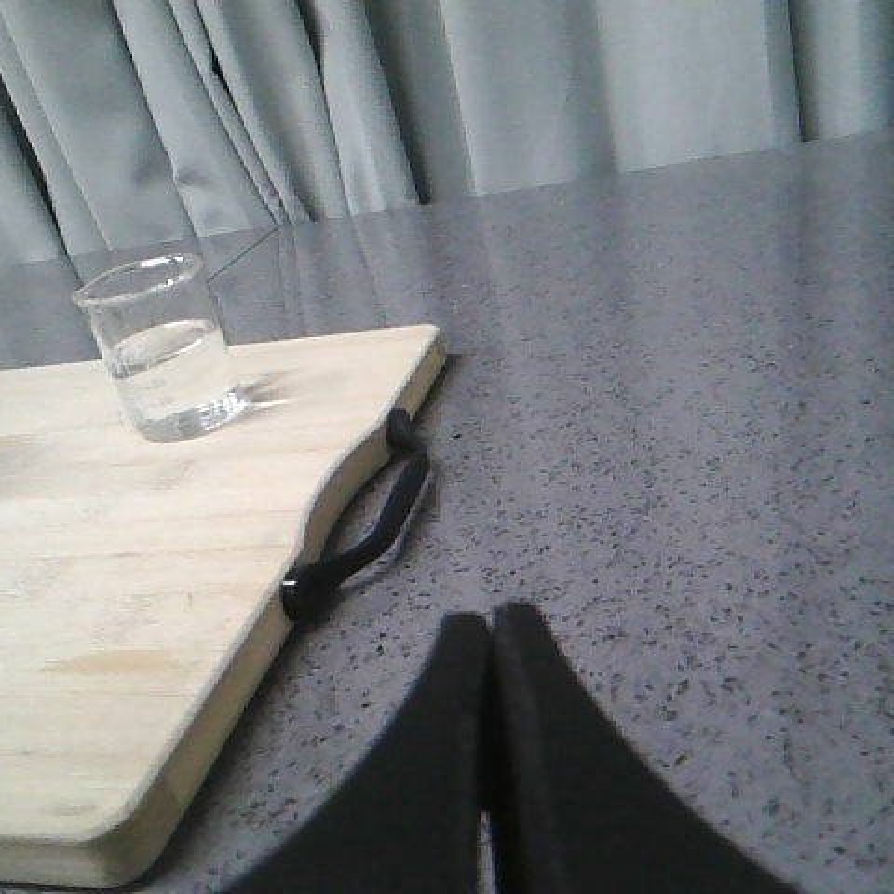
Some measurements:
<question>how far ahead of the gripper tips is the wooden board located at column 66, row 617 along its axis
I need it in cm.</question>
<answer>Roughly 12.4 centimeters ahead of the tips.</answer>
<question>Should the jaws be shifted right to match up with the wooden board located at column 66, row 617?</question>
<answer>no</answer>
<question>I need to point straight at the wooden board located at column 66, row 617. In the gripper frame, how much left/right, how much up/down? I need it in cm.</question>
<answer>The gripper should go 11.9 centimeters to the left and 6.8 centimeters down.</answer>
